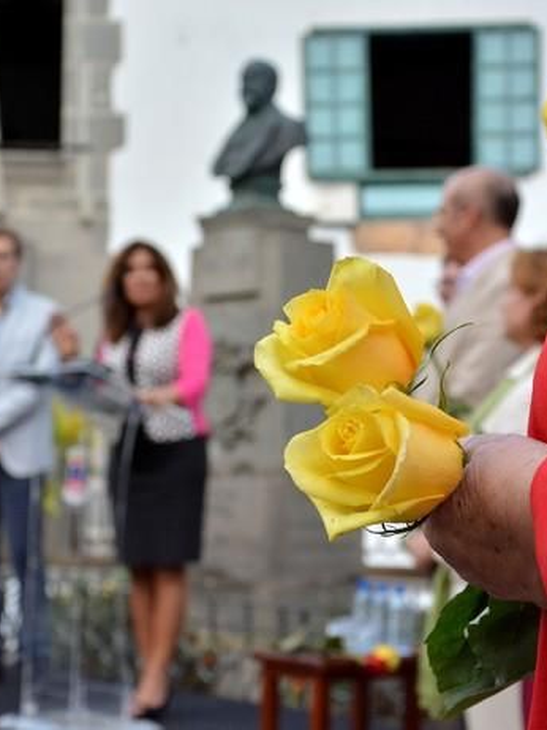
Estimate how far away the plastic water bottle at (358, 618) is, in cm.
441.0
